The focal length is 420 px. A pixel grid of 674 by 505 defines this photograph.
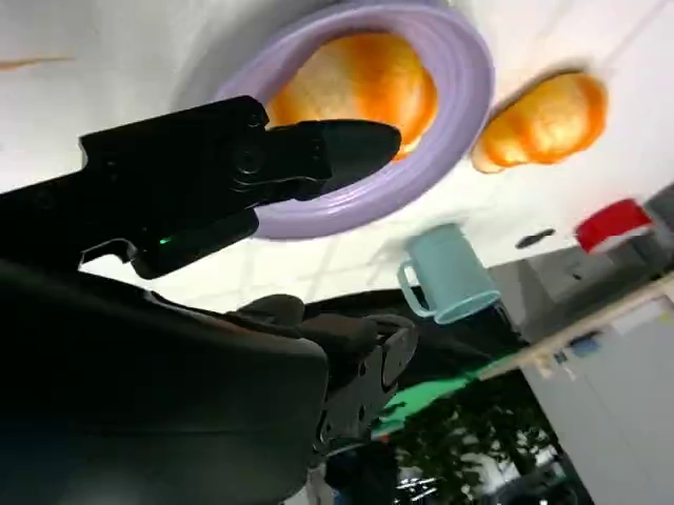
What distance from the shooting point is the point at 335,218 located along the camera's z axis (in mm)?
341

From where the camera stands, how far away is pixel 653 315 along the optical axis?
5.305ft

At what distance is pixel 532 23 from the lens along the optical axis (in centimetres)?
25.3

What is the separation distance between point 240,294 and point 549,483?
15.894ft

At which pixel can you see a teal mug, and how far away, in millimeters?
(448,276), 442 millimeters

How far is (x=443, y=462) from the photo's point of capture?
157.07 inches

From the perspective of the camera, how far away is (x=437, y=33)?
8.34 inches

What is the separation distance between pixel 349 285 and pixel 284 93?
0.349 metres

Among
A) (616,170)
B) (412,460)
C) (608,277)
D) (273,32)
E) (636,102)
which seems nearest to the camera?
(273,32)

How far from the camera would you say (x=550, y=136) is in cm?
30.2

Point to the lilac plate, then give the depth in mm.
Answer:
[463, 117], 282 mm

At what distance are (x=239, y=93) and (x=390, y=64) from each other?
0.074 meters

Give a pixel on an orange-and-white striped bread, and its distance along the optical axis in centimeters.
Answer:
(363,85), 19.8 centimeters

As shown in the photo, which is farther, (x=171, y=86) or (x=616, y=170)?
(x=616, y=170)

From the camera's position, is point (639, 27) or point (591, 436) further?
point (591, 436)

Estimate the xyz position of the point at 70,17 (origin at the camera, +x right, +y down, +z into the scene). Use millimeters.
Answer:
(-108, -97, 165)

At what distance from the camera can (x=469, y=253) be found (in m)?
0.458

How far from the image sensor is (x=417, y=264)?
47.4 cm

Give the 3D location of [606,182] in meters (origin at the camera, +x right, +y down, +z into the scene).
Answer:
(0.353, -0.097, 0.537)

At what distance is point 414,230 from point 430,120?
9.31 inches
